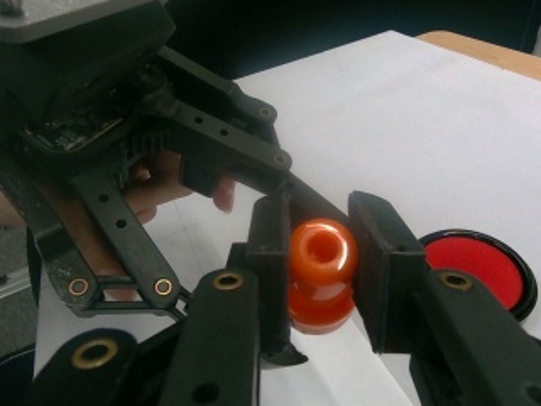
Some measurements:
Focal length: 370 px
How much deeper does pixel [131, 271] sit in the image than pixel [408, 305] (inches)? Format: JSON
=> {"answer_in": 1.5}
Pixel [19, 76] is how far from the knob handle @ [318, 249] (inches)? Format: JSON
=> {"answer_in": 3.7}
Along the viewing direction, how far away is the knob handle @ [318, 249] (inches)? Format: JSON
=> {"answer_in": 3.6}
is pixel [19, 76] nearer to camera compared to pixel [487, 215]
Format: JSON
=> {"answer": true}
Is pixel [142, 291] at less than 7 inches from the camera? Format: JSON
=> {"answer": true}
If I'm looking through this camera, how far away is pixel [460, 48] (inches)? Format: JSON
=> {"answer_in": 19.6}
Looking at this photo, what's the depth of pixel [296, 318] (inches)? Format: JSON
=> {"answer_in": 3.7}
